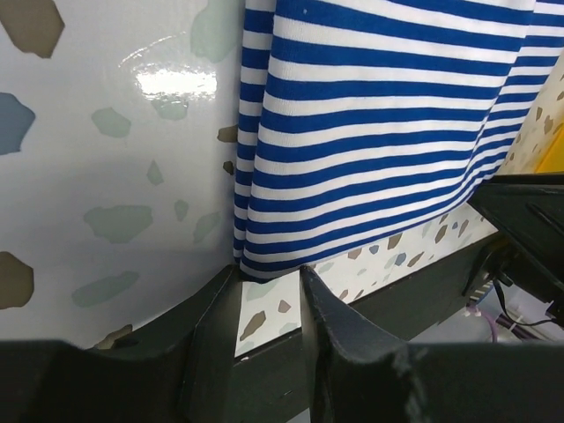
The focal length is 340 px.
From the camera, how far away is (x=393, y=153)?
0.140 meters

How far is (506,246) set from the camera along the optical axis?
397 millimetres

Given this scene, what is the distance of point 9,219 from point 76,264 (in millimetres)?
23

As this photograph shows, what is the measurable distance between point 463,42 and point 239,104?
0.088 m

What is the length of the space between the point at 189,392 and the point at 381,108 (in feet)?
0.349

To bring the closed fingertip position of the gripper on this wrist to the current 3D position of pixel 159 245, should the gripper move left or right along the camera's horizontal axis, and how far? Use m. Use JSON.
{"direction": "left", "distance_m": 0.037}

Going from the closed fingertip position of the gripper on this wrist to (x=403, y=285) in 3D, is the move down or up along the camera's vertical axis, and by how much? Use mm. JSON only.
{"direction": "down", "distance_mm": 34}

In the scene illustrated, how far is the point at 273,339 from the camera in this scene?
0.205 m

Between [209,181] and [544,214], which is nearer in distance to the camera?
[209,181]

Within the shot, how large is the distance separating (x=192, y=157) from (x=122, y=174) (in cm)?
2.1

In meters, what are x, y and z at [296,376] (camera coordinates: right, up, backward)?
(0.006, -0.117, -0.247)

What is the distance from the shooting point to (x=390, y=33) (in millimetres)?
108

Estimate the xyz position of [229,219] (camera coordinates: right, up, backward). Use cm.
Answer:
(-2.3, -0.2, -13.4)

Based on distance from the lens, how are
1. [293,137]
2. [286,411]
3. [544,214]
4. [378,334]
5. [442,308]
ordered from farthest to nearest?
[442,308]
[286,411]
[544,214]
[293,137]
[378,334]

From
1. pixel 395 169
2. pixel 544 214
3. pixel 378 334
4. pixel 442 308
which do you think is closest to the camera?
pixel 378 334

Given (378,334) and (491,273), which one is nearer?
(378,334)

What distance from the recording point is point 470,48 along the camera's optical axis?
0.130 m

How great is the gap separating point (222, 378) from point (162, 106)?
81 millimetres

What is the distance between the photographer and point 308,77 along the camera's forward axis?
0.096m

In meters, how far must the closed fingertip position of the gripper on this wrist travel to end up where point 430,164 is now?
0.088

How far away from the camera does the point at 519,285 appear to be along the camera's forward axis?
1.346ft

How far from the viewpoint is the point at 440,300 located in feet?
1.205

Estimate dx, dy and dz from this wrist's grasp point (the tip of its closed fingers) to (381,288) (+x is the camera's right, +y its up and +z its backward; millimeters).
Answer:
(80, -33, -115)

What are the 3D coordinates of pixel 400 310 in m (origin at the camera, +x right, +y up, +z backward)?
(0.102, -0.087, -0.310)

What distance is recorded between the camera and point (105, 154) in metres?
0.094

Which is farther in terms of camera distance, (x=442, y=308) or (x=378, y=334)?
(x=442, y=308)
